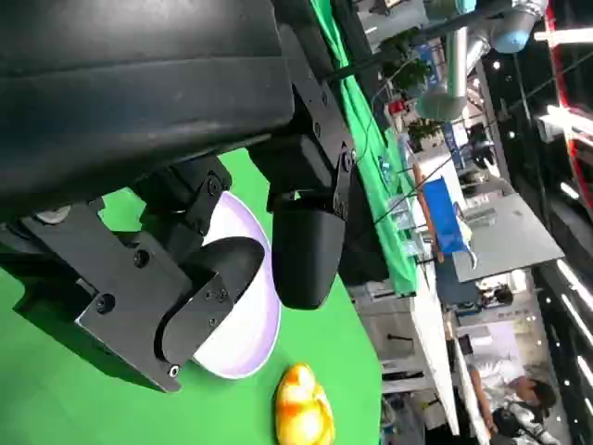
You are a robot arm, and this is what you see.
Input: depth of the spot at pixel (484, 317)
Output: Around 190.1 inches
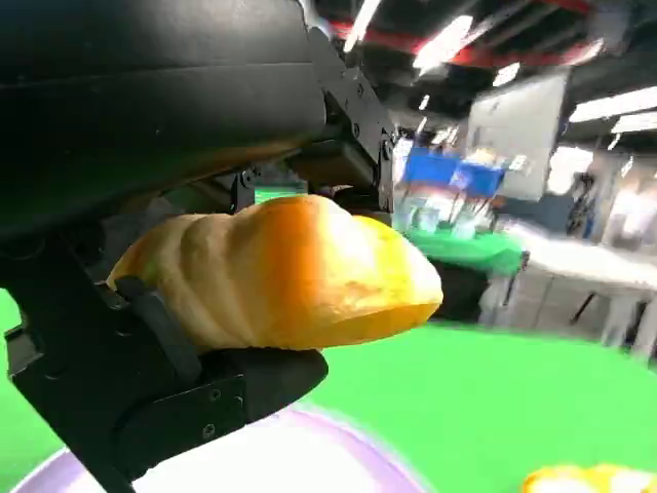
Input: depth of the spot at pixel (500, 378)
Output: Around 15.9 inches
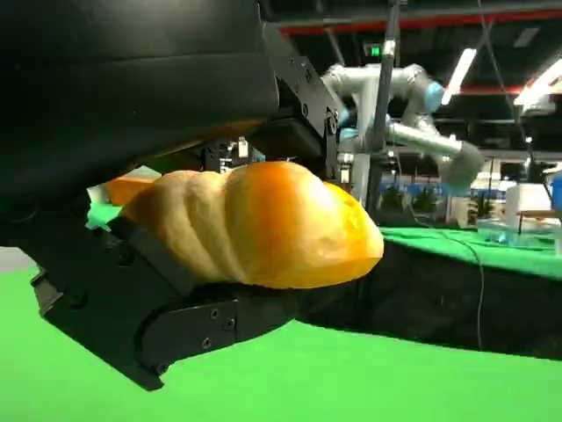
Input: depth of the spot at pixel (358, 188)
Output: Around 57.0 inches
